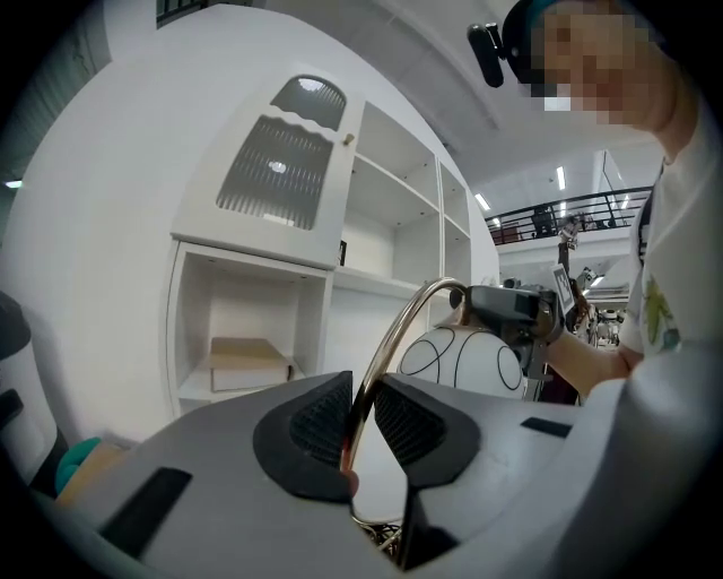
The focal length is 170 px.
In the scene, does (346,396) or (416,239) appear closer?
(346,396)

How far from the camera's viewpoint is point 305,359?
1.263 feet

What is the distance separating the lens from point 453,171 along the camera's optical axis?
1.347 meters

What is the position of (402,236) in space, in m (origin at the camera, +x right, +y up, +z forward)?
(0.181, 0.236, 0.740)

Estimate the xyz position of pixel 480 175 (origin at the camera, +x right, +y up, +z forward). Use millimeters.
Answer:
(3339, 3207, 3725)

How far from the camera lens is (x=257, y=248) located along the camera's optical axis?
253 mm

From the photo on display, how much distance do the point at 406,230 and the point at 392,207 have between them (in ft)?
0.490

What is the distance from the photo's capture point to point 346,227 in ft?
2.093

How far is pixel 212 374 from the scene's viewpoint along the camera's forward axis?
212 mm

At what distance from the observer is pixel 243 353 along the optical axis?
313mm

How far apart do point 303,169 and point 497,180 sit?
19.065 feet

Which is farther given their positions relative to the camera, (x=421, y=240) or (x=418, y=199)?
(x=421, y=240)

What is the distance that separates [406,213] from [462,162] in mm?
5224

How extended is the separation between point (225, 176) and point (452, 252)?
93.0 cm

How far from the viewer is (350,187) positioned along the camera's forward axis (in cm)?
51.8

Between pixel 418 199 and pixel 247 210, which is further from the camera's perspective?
pixel 418 199

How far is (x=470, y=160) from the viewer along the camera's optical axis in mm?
3580
